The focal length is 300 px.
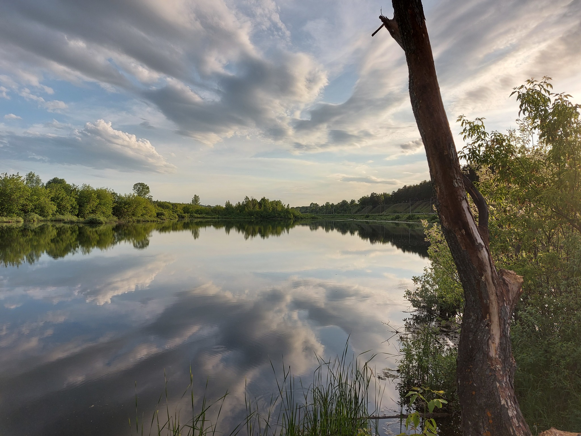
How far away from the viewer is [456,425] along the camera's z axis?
4355 millimetres

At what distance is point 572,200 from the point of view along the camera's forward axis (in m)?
4.24

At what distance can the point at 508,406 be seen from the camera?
2.78 m

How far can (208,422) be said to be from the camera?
4.46m

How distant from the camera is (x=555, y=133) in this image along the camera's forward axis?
4.54 m

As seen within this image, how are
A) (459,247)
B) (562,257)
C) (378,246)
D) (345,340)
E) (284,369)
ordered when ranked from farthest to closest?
(378,246), (345,340), (284,369), (562,257), (459,247)

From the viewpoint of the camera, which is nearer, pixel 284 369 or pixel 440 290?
pixel 284 369

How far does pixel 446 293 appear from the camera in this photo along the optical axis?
319 inches

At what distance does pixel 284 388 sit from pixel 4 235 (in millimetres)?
36901

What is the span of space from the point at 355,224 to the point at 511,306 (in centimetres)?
7646

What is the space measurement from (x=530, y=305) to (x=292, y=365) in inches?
169

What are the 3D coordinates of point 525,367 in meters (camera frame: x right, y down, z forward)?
(3.25, 2.06, 4.20)

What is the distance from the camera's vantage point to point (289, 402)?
4801 millimetres

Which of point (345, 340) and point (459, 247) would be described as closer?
point (459, 247)

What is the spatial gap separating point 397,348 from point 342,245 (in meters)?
21.9

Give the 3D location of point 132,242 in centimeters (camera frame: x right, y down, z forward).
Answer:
(-1437, 221, 2775)

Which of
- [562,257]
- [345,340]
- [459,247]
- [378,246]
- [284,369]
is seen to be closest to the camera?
[459,247]

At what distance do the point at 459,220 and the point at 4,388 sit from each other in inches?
293

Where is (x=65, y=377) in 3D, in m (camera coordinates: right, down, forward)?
(-4.15, 2.94, 5.62)

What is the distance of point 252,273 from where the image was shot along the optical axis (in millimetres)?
15539

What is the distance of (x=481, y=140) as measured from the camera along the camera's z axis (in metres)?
5.20

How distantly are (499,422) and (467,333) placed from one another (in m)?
0.77

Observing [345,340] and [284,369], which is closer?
[284,369]
